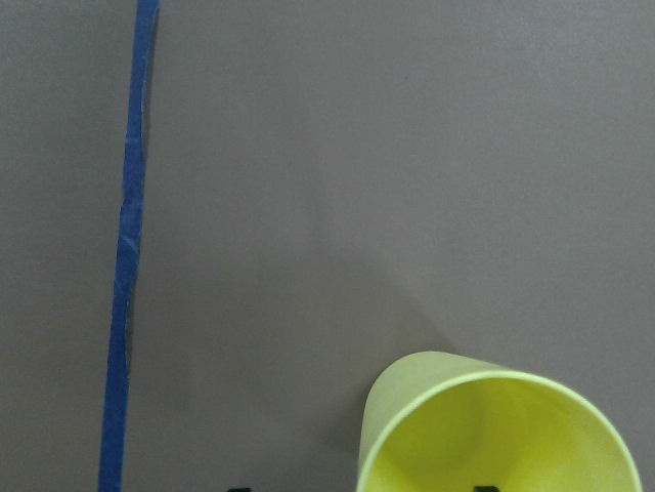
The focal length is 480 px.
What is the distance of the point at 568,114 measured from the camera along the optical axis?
0.21m

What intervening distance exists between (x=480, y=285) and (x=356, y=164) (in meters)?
0.07

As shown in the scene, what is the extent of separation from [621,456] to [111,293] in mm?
198

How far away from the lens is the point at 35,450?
0.20m

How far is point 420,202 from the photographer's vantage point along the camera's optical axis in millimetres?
205

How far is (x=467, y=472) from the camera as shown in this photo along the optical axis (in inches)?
7.70

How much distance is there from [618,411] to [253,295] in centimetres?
16.5

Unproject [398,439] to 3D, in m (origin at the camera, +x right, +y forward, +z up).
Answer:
(0.029, 0.198, -0.079)

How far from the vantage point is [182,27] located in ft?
0.68

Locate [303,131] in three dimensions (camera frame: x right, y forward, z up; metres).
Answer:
(-0.011, 0.205, 0.050)

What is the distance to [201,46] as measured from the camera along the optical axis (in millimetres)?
206

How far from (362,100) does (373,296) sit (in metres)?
0.09

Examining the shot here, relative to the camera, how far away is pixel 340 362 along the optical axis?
203mm

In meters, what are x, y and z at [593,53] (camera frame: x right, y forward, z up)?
(0.117, 0.208, 0.086)

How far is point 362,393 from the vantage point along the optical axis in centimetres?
20.3

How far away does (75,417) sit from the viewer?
200 mm

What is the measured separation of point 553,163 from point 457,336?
0.09 m

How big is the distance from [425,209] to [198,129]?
0.10 meters
